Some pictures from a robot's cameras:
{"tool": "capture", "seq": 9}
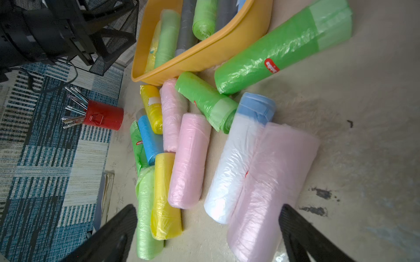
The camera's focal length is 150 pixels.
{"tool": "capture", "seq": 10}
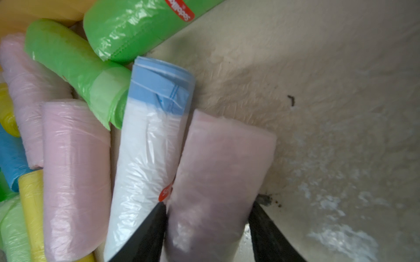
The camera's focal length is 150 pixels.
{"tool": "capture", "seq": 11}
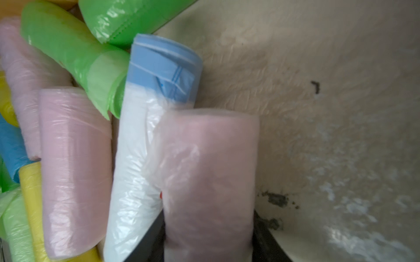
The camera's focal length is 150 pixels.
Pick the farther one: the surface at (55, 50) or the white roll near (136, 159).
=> surface at (55, 50)
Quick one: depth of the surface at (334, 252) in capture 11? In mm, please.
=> 86
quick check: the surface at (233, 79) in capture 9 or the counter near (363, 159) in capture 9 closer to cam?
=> counter near (363, 159) in capture 9
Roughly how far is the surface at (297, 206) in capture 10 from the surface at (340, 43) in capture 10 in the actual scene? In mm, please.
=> 102
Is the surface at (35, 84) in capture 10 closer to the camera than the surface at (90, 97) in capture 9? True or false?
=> True
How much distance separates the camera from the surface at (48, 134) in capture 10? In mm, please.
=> 130
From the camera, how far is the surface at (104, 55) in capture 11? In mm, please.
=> 106
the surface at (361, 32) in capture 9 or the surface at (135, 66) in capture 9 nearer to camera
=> surface at (361, 32) in capture 9
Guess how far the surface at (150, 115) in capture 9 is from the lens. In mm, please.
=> 333
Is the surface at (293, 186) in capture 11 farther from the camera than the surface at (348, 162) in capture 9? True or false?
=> False
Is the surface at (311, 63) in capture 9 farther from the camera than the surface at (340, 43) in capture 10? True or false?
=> True
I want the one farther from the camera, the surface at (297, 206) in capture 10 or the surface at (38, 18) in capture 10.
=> surface at (38, 18) in capture 10
